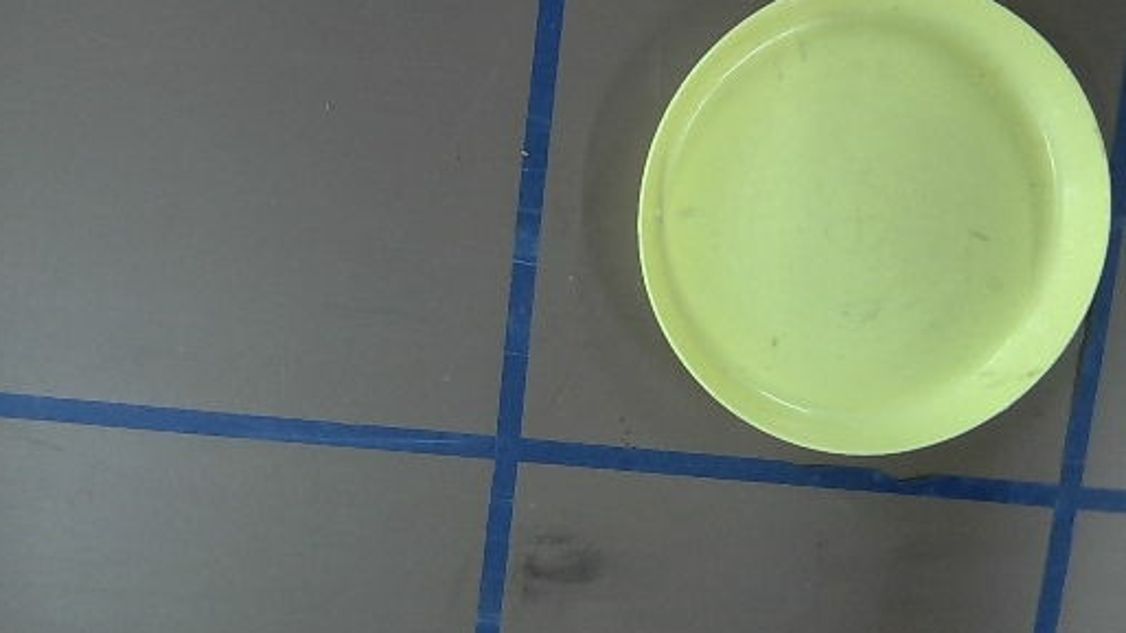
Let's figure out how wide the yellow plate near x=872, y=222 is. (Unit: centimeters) 18.3 cm
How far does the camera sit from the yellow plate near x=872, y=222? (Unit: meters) 0.402 m
